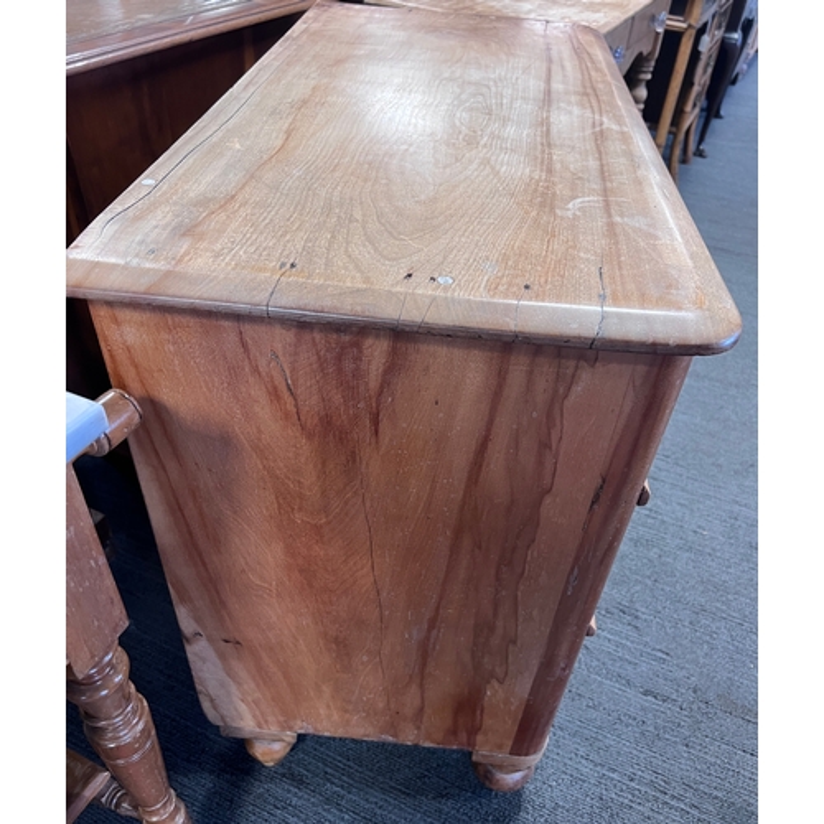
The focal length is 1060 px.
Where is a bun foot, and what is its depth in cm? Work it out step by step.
Position in the image: (503, 777)
Endpoints: (475, 773), (529, 778)
Size in pixels = √((529 - 475)² + (778 - 773)²) = 54 px
True size ≈ 7.5 cm
Distance = focal length × true size / size in pixels = 1060 × 7.5 / 54 = 147.2 cm
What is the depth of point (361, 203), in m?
1.076
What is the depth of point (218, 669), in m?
1.342
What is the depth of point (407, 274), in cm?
97.7
